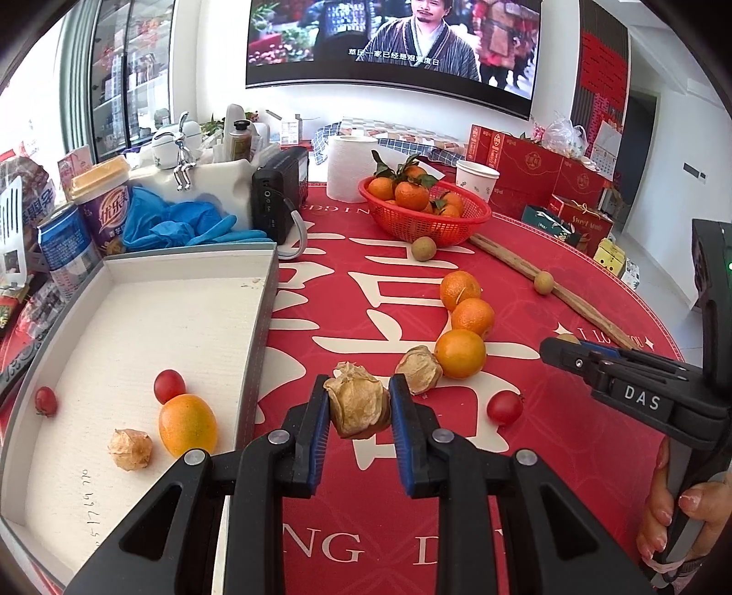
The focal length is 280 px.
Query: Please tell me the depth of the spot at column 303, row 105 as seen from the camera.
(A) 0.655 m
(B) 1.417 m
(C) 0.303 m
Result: B
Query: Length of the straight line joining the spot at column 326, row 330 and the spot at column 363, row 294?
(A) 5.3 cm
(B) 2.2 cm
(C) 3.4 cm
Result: A
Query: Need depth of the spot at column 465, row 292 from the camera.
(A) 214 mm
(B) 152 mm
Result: A
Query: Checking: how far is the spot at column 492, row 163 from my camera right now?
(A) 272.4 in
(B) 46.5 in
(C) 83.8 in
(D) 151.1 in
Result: B
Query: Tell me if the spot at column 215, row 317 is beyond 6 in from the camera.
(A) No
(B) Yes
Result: B
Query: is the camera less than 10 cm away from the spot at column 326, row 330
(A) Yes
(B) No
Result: B
